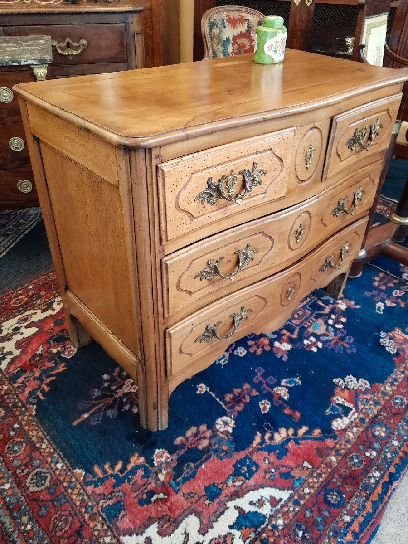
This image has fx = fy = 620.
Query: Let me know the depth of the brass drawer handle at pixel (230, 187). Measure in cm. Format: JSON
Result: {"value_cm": 163.3}
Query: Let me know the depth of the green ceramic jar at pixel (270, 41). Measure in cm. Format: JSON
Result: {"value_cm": 203.6}
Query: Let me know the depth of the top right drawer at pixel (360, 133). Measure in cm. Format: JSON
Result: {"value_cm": 197.0}
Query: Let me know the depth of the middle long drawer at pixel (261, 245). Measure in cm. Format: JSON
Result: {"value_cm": 184.0}
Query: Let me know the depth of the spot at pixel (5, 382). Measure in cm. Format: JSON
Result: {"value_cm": 209.8}
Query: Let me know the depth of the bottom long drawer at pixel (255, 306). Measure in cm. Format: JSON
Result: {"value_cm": 195.9}
